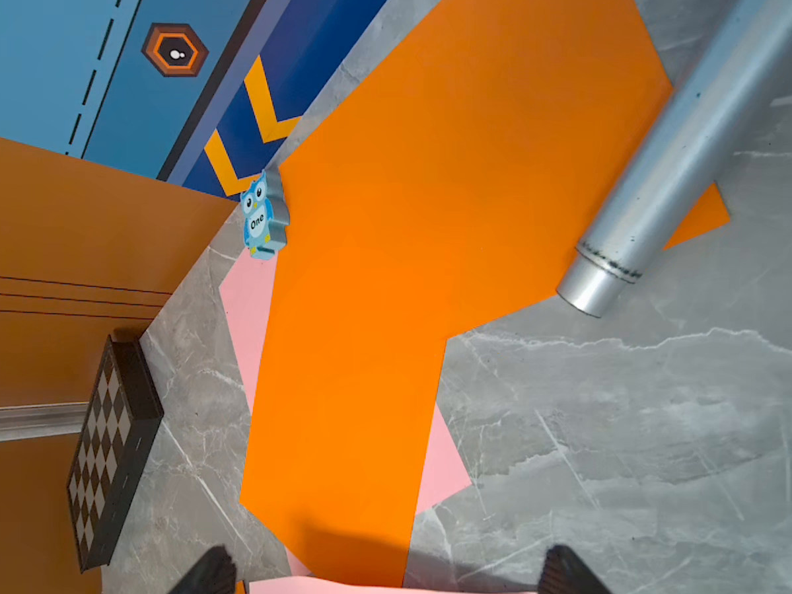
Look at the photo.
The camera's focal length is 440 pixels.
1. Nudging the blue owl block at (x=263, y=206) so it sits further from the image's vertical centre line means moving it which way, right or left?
left
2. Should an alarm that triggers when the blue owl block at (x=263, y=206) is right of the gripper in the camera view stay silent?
yes
